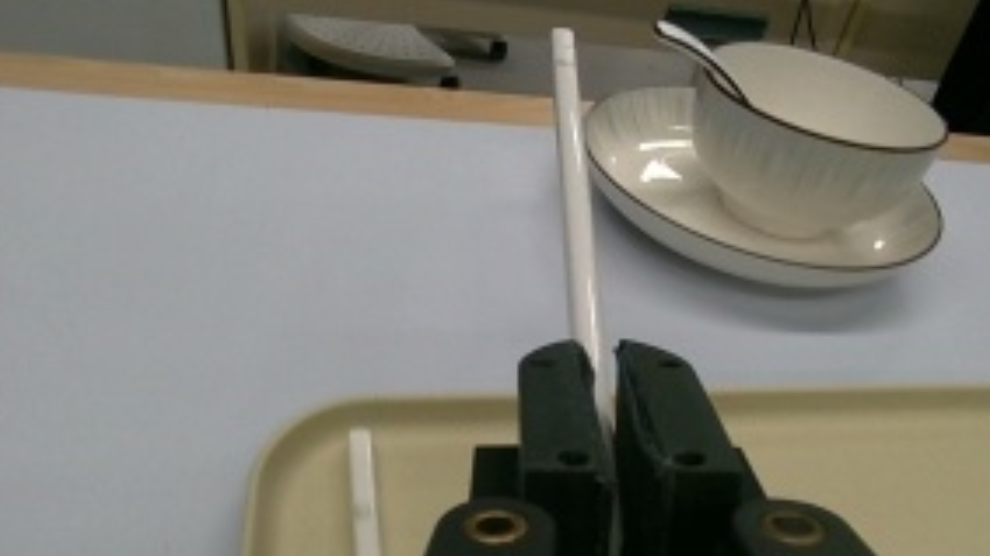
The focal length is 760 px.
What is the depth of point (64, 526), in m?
0.201
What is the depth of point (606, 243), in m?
0.353
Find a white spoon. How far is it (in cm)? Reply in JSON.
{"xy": [673, 36], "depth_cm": 32.4}
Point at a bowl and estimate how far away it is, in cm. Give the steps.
Position in the image: (816, 152)
Endpoints: (694, 110), (917, 184)
Apparent span = sqrt((917 - 694)^2 + (184 - 110)^2) = 235 px
True span: about 10.0 cm
Distance = focal length * true span / apparent span = 760 * 10.0 / 235 = 32.3 cm
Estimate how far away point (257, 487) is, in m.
0.204
